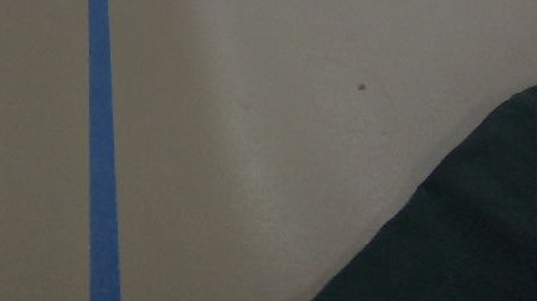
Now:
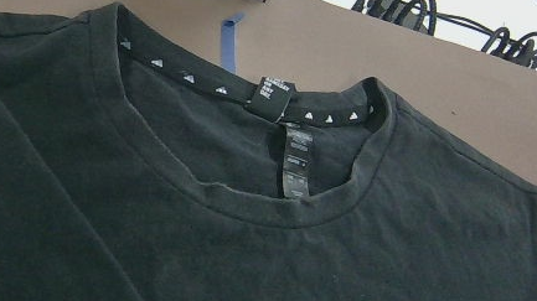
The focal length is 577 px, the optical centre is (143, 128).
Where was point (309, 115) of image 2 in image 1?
out of view
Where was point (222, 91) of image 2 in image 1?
out of view
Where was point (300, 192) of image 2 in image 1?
out of view
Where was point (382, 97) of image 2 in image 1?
out of view
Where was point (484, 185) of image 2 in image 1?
out of view
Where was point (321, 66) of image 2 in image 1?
out of view
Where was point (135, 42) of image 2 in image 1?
out of view
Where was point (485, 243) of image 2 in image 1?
out of view
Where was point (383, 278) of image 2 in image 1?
out of view
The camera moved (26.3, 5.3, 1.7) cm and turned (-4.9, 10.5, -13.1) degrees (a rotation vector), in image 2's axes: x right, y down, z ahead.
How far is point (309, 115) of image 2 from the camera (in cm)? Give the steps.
In image 1: out of view, so can't triangulate
Depth by eye ≈ 35.2 cm
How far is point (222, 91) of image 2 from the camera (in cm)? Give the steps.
In image 1: out of view, so can't triangulate
Depth by eye ≈ 33.6 cm
